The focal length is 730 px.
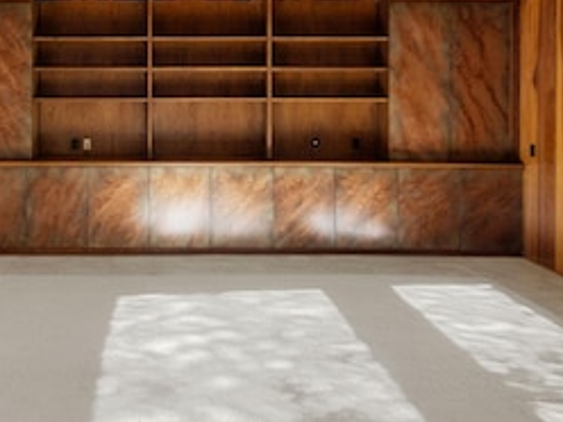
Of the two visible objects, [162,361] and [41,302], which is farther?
[41,302]

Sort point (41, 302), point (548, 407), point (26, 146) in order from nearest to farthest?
1. point (548, 407)
2. point (41, 302)
3. point (26, 146)

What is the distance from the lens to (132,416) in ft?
9.52

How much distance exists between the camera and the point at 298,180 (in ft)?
19.8

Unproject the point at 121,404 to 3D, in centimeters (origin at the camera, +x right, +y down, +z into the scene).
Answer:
(-66, 78, 300)

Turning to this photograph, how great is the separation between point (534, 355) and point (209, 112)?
11.0 feet

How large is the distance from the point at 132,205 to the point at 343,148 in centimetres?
193

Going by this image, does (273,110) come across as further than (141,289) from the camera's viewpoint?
Yes

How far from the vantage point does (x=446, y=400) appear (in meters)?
3.26

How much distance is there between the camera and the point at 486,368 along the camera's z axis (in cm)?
369

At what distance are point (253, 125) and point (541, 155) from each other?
2255mm

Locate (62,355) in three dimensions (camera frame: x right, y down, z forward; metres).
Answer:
(-1.08, 0.70, 3.53)

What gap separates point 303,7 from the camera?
634cm

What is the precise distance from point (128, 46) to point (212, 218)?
167cm

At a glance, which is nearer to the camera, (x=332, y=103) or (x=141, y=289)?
(x=141, y=289)

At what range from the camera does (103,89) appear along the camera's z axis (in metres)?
6.08

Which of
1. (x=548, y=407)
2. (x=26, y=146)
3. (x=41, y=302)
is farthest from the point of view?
(x=26, y=146)

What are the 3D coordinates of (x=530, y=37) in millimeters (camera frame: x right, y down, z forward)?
(1936, -1408, 6067)

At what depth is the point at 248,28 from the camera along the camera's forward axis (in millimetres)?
6269

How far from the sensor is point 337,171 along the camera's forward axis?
20.0ft

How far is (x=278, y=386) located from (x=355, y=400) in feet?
1.08

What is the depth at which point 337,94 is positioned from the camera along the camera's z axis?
6430 mm

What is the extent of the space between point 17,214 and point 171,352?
8.84 ft
